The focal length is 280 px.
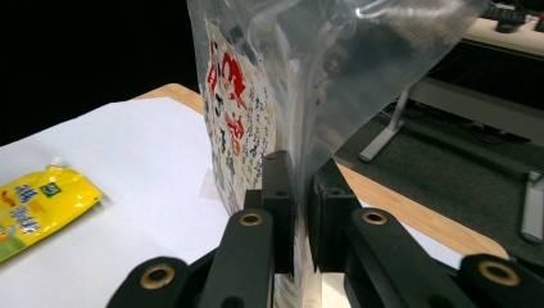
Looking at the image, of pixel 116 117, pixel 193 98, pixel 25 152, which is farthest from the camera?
pixel 193 98

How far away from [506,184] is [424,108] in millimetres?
663

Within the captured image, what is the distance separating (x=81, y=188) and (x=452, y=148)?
1.80 metres

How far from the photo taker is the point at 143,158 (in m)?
0.49

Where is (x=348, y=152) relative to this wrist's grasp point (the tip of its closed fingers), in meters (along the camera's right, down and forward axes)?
(0.415, -0.026, 1.416)

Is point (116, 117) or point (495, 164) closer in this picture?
point (116, 117)

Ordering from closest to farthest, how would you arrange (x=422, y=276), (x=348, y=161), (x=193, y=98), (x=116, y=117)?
(x=422, y=276) < (x=116, y=117) < (x=193, y=98) < (x=348, y=161)

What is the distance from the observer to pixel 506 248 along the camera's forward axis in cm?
112.0

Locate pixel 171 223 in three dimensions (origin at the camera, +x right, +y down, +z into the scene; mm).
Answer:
(-141, 97, 393)

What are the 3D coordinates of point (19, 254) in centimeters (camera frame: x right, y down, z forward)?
(-31.3, 12.4, 34.6)

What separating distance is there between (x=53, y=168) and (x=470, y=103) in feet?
5.49

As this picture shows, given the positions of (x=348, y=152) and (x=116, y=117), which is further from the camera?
(x=348, y=152)

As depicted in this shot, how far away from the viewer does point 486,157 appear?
5.126 feet

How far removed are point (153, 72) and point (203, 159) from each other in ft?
3.39

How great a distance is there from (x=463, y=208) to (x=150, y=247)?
1385mm

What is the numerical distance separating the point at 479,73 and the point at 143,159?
5.521 feet

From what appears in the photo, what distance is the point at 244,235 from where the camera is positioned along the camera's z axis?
6.5cm

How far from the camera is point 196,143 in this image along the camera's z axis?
531mm

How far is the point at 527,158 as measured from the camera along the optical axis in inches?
62.25

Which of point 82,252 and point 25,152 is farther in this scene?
point 25,152

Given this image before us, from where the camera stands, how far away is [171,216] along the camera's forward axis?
40.3 centimetres

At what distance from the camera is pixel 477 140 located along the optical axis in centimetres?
168.7

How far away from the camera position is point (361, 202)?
444 millimetres

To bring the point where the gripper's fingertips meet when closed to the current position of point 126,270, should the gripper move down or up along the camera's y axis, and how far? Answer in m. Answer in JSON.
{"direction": "down", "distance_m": 0.133}

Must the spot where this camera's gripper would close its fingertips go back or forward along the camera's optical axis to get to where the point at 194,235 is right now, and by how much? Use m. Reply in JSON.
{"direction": "forward", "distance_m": 0.269}

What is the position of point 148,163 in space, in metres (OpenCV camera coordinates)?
(-0.213, 0.015, 0.481)

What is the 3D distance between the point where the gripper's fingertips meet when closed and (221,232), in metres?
0.30
